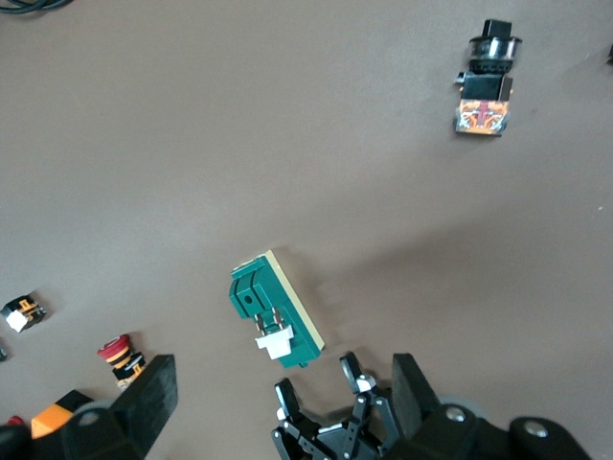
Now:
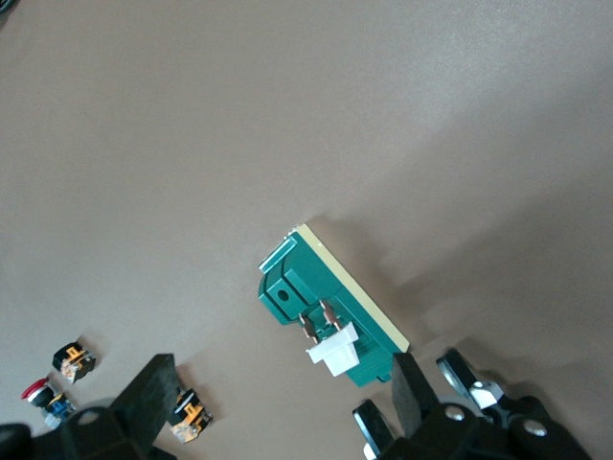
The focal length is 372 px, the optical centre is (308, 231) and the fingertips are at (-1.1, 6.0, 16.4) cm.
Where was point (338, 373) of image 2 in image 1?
[275, 357]
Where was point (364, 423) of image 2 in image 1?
[282, 394]
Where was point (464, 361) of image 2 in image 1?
[356, 361]
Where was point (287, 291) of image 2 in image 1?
[252, 297]
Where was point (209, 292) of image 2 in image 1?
[179, 280]
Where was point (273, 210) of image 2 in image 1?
[248, 233]
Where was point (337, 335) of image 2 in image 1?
[280, 332]
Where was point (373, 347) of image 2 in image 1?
[301, 343]
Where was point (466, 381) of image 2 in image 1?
[356, 374]
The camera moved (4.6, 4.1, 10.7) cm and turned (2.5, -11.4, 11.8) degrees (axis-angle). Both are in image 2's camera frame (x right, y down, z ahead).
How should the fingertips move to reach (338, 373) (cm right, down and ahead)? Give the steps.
Match in image 1: (275, 357)
Lens distortion: small
Without the rotation = (275, 357) rotated by (-2.5, 11.4, -11.8) degrees = (378, 373)
Parallax in x = 378 - 338 = 40 px
Pixels from centre = 378 - 308 = 70 px
Depth = (focal length * move right - pixels from centre * move ahead) / parallax = (372 * 4.6 - 70 * 10.7) / 40 = (1711.2 - 749) / 40 = 962.2 / 40 = 24.1 cm
Right of the camera = (x - centre x) * depth / focal length = (338 - 308) * 24.1 / 372 = 1.9 cm
Down from the camera = (y - centre y) * depth / focal length = (373 - 231) * 24.1 / 372 = 9.2 cm
From the fingertips = (right, down, depth) - fingertips = (1.9, 9.2, 24.1) - (-1.1, 6.0, 16.4) = (3.0, 3.2, 7.7) cm
Is that point where the fingertips would close? no
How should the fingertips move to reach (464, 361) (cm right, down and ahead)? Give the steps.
Match in image 1: (356, 361)
Lens distortion: small
Without the rotation = (356, 361) rotated by (-2.5, 11.4, -11.8) degrees = (465, 366)
Parallax in y = 366 - 361 = 5 px, too small to triangulate
Depth by eye ≈ 25.8 cm
Right of the camera = (x - centre x) * depth / focal length = (464 - 308) * 25.8 / 372 = 10.8 cm
Down from the camera = (y - centre y) * depth / focal length = (361 - 231) * 25.8 / 372 = 9.0 cm
From the fingertips = (right, down, depth) - fingertips = (10.8, 9.0, 25.8) - (-1.1, 6.0, 16.4) = (11.9, 3.0, 9.4) cm
Is that point where the fingertips would close? no
